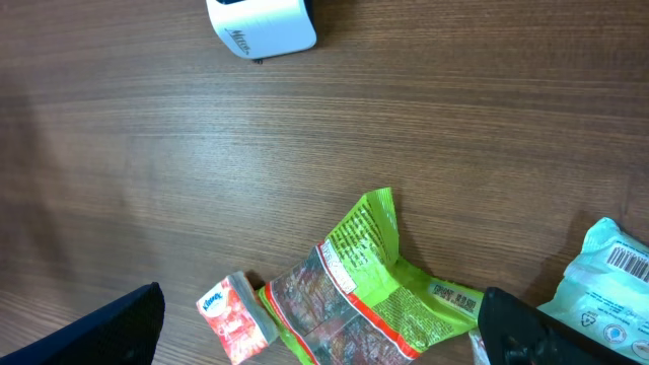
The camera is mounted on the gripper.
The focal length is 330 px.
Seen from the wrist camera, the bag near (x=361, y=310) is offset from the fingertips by 3 cm to the right.
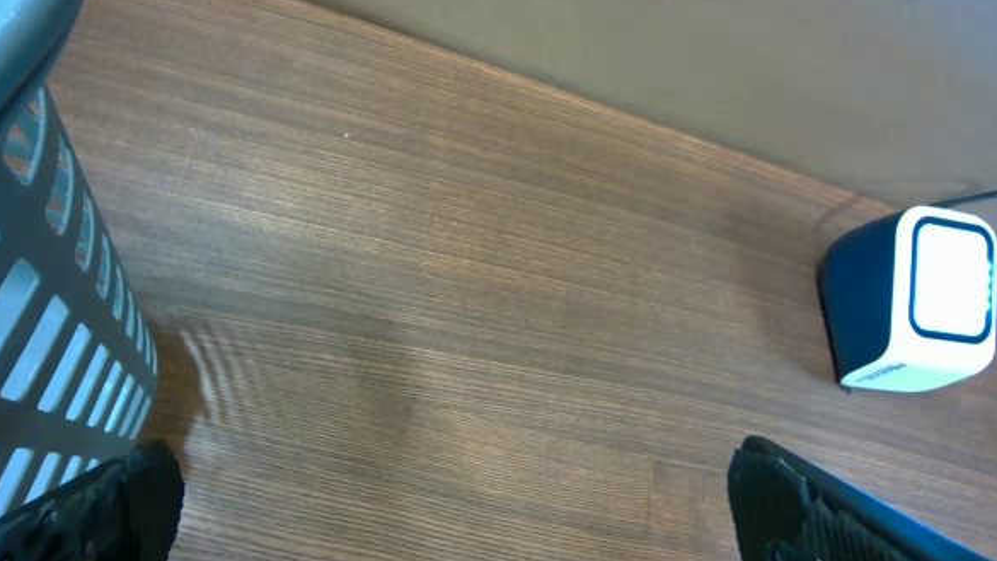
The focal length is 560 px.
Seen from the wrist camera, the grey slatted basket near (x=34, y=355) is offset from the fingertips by 11 cm to the left.
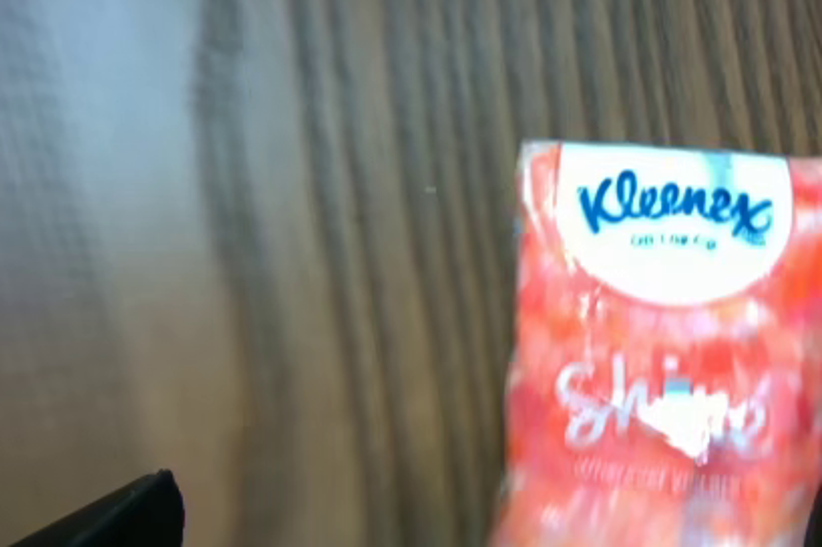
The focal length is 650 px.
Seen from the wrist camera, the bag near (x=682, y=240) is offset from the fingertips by 3 cm to the right.
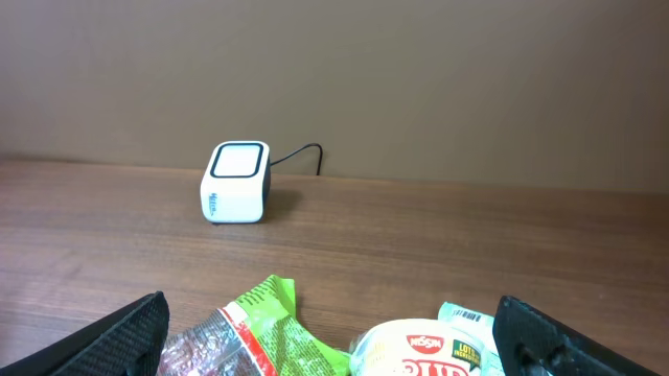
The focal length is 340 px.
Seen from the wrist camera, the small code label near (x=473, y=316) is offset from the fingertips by 12 cm to the right.
